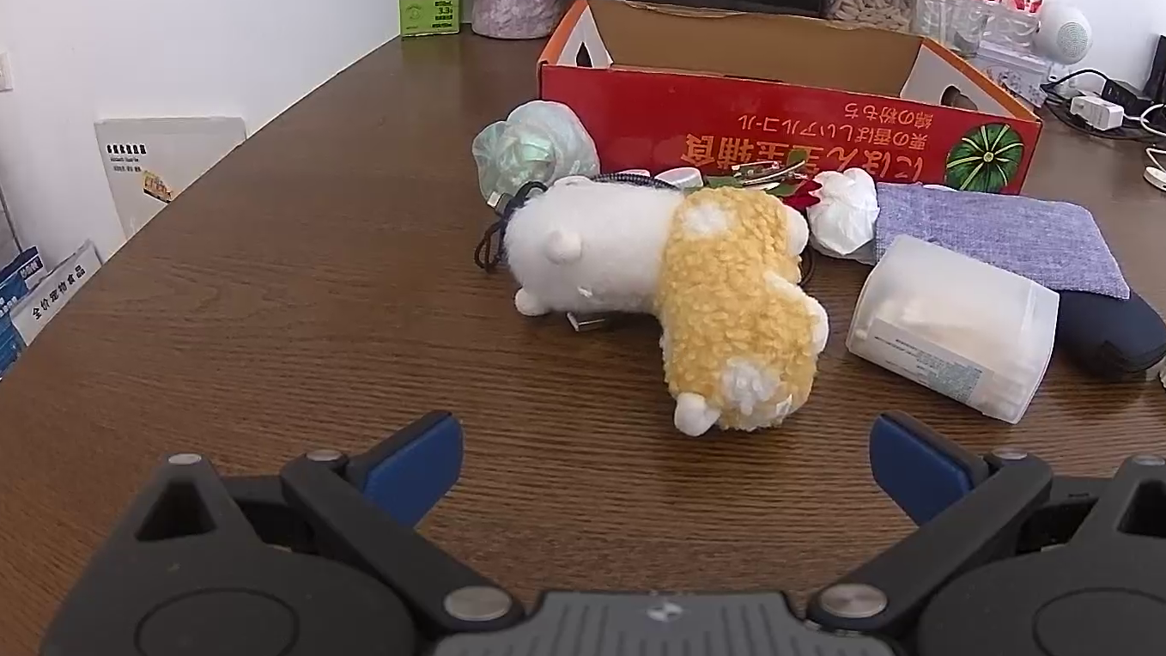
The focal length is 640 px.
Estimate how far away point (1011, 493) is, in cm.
7.9
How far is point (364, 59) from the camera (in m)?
0.601
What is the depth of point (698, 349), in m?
0.210
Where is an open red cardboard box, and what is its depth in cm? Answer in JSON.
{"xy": [785, 139], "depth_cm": 38.2}
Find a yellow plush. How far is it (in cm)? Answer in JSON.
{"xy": [733, 315], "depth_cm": 21.2}
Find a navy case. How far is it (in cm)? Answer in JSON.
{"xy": [1107, 328], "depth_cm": 26.1}
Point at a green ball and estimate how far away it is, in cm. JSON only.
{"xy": [531, 148], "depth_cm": 32.3}
